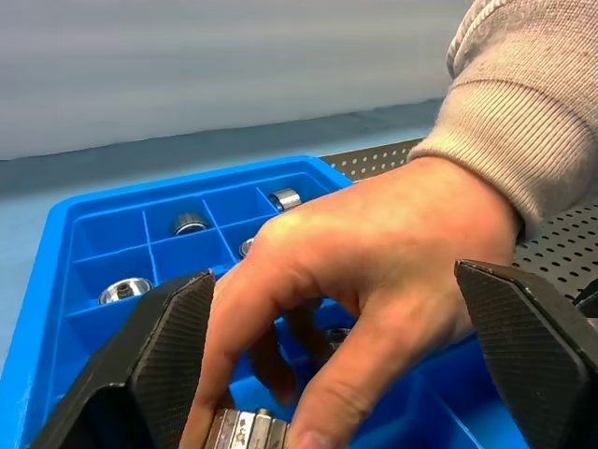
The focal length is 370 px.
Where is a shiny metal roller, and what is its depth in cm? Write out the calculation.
Location: (237, 429)
Opposite edges: (210, 428), (287, 428)
Size in the image = 287 - 210 = 77 px
Actual size ≈ 2.5 cm
Distance from the camera = focal length · actual size / size in the image = 370 · 2.5 / 77 = 12.0 cm
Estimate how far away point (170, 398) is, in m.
0.073
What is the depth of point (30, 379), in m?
0.149
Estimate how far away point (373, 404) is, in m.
0.116
